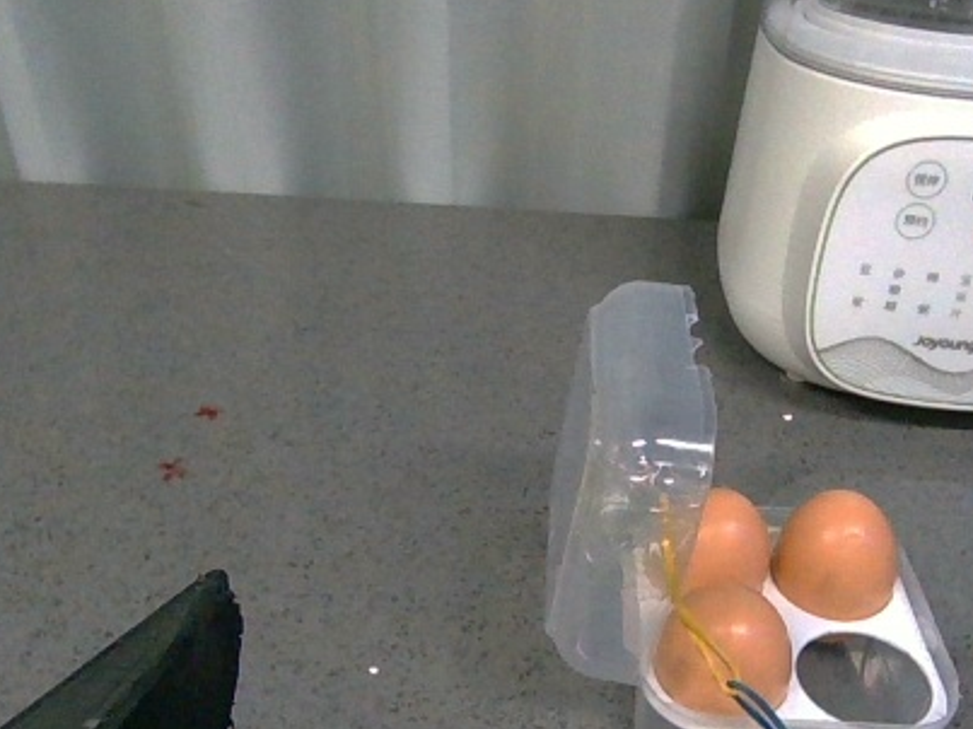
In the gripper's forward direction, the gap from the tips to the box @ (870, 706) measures 13.6 centimeters.
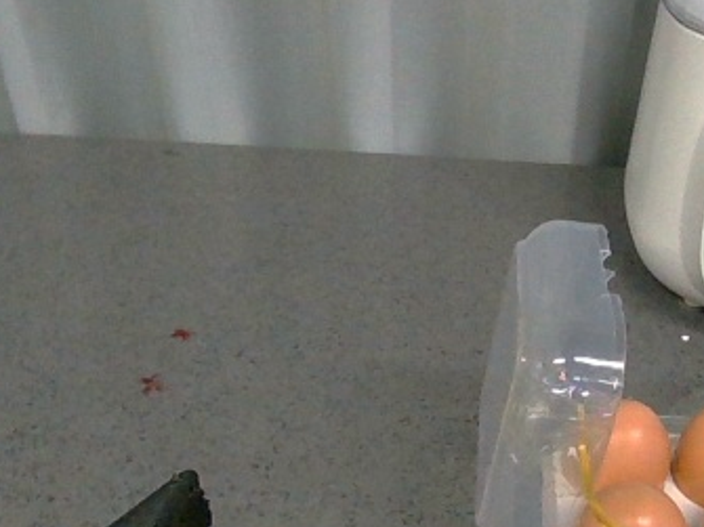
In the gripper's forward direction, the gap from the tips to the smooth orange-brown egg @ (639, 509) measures 14.1 centimeters.
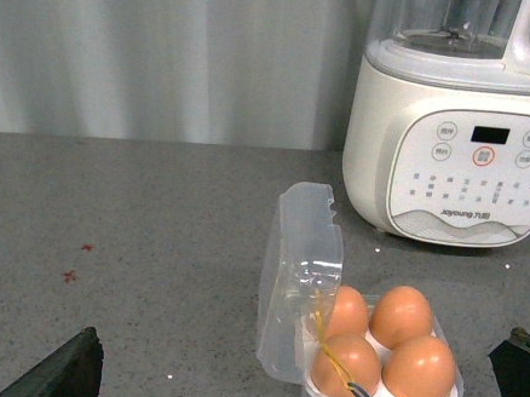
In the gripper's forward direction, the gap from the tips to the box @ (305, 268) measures 12.8 centimeters.
